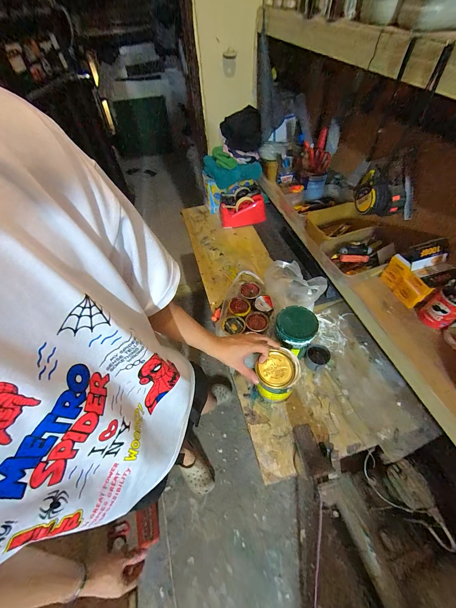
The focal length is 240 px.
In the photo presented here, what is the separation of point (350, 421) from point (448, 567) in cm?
44.6

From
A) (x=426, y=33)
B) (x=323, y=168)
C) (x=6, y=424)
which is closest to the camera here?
(x=6, y=424)

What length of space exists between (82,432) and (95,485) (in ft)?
0.31

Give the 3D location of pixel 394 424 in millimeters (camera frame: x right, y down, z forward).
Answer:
(430, 311, 627)

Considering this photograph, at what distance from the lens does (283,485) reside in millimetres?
1124

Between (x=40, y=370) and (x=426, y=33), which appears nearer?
(x=40, y=370)

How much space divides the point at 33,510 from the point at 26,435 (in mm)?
86

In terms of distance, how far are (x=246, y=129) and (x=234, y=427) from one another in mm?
1420

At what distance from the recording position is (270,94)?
937 millimetres

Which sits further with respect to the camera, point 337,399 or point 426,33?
point 337,399

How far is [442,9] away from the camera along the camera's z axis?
0.36 meters

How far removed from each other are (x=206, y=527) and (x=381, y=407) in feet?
2.98

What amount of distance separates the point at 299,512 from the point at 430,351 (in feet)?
3.05

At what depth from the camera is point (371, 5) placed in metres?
0.48

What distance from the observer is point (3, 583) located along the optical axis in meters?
0.32

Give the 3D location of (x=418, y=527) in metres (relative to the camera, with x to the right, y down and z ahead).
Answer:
(0.545, 0.640, 0.697)

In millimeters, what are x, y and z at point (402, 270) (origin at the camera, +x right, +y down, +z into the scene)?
(464, -89, 643)

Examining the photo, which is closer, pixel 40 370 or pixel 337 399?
pixel 40 370

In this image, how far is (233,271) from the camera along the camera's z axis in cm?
98.8

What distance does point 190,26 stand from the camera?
860mm

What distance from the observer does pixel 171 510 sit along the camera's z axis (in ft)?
3.46

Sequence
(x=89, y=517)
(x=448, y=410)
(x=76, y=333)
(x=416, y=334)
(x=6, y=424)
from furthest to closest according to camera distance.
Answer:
(x=416, y=334)
(x=448, y=410)
(x=89, y=517)
(x=76, y=333)
(x=6, y=424)

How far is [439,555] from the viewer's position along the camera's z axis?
0.65m
